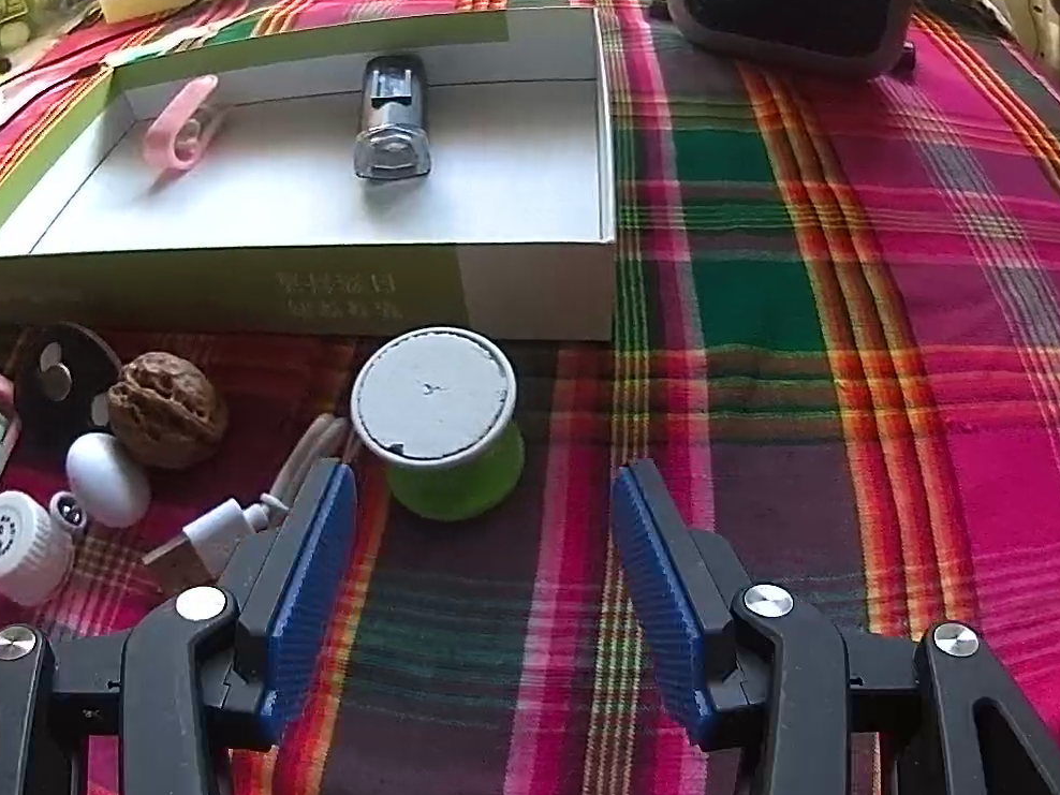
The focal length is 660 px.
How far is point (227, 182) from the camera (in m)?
0.25
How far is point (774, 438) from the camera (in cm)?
14.8
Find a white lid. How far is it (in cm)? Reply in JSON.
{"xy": [437, 395], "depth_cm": 13.2}
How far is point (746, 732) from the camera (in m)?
0.06
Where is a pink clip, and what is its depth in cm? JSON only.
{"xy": [180, 133], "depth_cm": 26.3}
